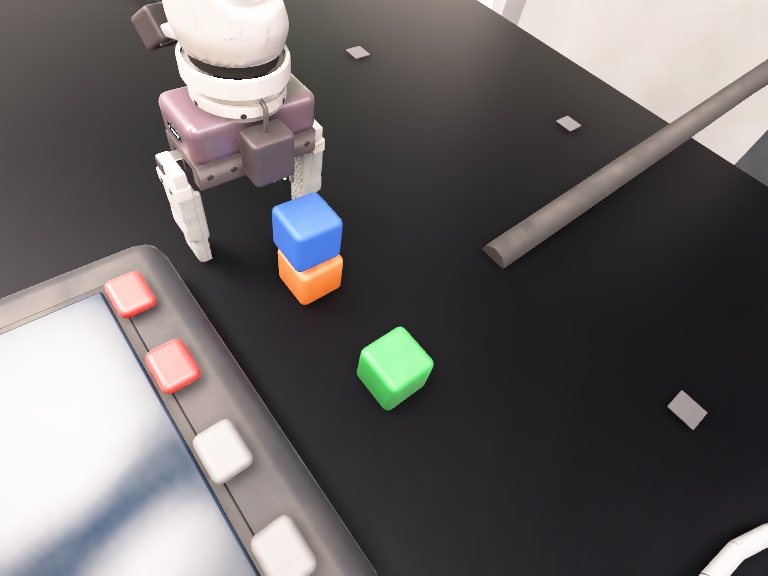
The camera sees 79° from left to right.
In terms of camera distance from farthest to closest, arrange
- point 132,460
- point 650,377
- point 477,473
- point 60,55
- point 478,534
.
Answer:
point 60,55, point 650,377, point 477,473, point 478,534, point 132,460

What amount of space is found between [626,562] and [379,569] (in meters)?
0.164

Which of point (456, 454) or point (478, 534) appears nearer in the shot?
point (478, 534)

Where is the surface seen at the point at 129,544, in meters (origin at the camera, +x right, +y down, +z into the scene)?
(-0.127, 0.128, 0.231)

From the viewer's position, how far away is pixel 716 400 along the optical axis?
38.7cm

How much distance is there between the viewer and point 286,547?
0.770 feet

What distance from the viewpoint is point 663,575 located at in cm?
30.3

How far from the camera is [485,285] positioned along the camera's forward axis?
0.424 meters

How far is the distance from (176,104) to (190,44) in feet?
0.161

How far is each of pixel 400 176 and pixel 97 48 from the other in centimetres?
39.8

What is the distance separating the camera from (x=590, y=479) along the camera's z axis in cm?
33.3

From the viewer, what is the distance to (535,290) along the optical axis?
0.429 metres

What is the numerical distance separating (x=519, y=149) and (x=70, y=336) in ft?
1.591

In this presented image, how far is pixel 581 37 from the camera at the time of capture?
1.951 meters

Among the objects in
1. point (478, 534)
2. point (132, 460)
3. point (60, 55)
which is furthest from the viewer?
point (60, 55)

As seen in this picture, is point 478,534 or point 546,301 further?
point 546,301

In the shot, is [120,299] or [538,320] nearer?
[120,299]

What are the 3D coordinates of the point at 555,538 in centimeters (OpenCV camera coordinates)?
(11.3, 16.6, 30.7)

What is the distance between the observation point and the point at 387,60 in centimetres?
62.9

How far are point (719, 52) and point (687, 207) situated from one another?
153.4 centimetres

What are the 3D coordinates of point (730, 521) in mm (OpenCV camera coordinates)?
(246, 166, 330)

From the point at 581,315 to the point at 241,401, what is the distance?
0.301 meters

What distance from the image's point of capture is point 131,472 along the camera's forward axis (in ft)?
0.820
